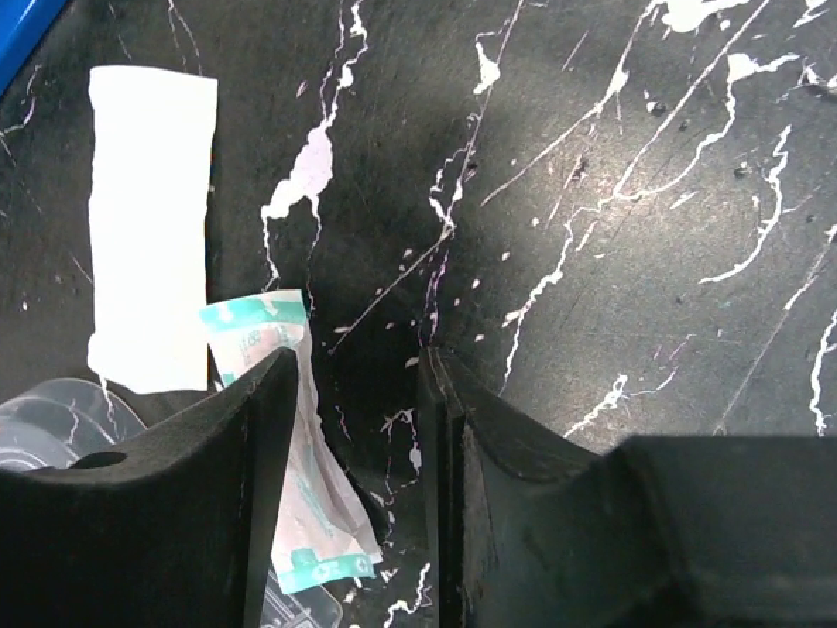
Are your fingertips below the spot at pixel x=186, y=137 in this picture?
Yes.
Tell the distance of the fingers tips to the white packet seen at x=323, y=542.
Close to 5.3 centimetres.
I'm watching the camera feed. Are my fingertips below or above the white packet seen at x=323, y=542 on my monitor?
In the picture, the fingertips are above the white packet seen at x=323, y=542.
